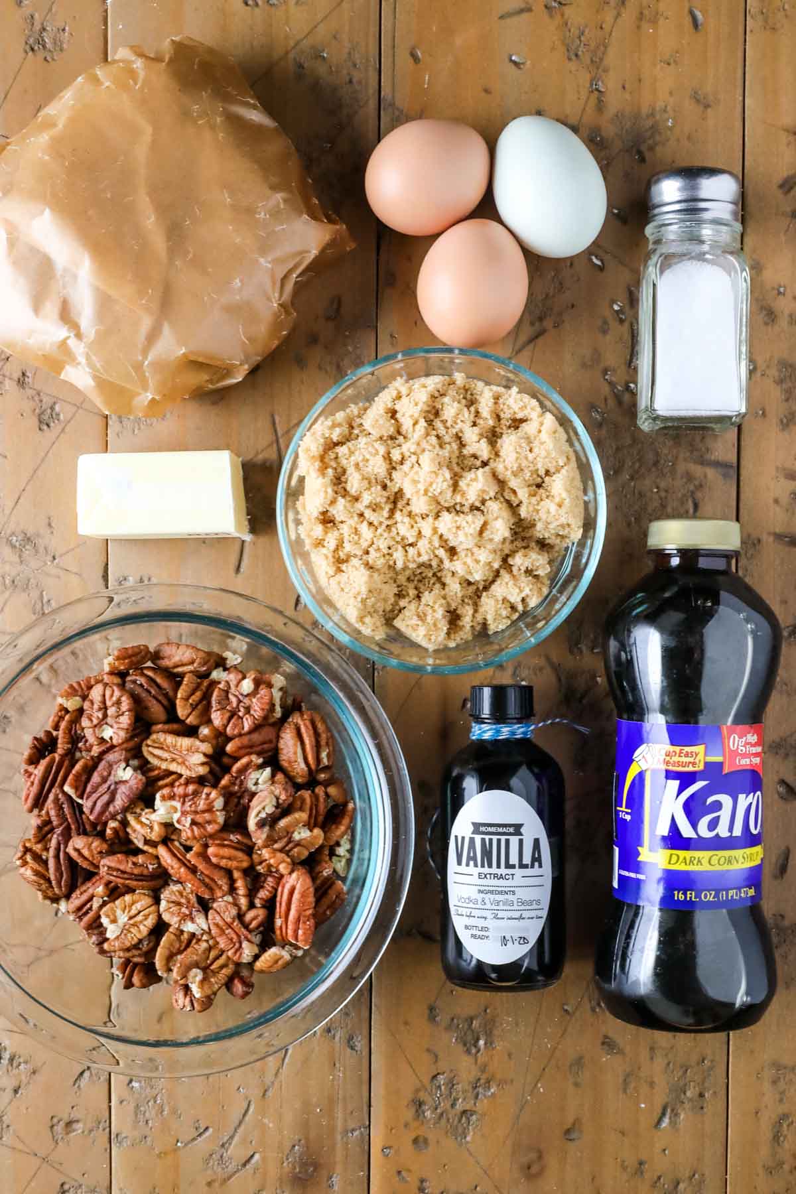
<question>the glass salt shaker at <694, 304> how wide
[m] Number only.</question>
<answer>0.048</answer>
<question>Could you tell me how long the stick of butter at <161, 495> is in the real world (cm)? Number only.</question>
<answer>7.6</answer>
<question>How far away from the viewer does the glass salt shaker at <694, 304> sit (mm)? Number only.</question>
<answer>580</answer>
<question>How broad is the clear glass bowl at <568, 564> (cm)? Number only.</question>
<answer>14.6</answer>
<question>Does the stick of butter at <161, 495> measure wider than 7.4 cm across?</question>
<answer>no</answer>
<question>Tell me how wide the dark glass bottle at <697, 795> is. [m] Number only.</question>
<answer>0.062</answer>
